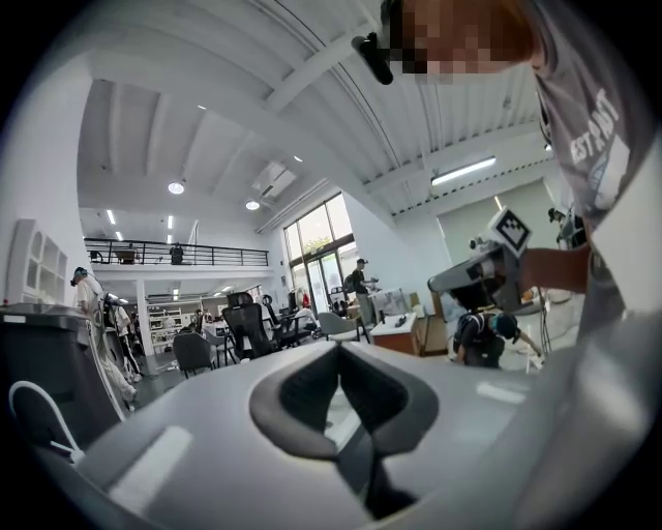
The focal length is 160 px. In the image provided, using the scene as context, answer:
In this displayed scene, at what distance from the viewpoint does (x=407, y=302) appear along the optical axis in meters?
3.953

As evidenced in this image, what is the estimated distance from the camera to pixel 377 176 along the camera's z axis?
2.394m

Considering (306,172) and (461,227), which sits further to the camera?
(306,172)

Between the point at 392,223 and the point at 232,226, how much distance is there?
6.531 m

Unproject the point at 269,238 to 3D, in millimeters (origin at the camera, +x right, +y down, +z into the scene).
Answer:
(-3219, -1314, 7268)

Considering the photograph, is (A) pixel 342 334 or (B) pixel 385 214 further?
(B) pixel 385 214

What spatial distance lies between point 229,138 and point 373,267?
5926mm

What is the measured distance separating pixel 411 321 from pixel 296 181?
6.193 metres

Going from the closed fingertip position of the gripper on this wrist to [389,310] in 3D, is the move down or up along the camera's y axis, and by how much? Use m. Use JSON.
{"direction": "down", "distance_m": 1.039}

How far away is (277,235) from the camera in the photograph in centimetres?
694.8

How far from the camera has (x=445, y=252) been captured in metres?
3.505

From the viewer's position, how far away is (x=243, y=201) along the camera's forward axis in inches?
246.07

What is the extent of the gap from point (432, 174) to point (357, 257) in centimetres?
326.1

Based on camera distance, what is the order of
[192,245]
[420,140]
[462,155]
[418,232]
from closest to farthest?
[420,140], [462,155], [418,232], [192,245]

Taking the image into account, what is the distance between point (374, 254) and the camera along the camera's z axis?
4515 mm

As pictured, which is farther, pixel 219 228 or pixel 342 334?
pixel 219 228

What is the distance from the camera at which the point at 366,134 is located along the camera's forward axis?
152.1cm

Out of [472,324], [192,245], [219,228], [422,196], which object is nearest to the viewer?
[472,324]

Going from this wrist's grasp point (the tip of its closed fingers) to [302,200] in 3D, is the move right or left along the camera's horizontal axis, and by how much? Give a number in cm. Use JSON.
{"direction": "left", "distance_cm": 124.9}

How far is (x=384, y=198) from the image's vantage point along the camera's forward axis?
315.0cm

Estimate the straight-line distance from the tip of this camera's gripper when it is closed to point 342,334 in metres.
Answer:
1.840

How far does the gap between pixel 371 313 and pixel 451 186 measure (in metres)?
3.694

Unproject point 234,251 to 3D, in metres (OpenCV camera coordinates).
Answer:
(-4.305, -0.614, 5.988)

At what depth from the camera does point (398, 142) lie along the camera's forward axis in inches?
66.12

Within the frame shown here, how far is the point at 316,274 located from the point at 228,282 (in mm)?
3919

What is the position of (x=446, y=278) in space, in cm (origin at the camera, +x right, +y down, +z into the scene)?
(17.5, 2.1, 21.5)

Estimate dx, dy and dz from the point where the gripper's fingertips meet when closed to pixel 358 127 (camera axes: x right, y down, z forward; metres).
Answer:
(0.254, -1.608, 1.309)
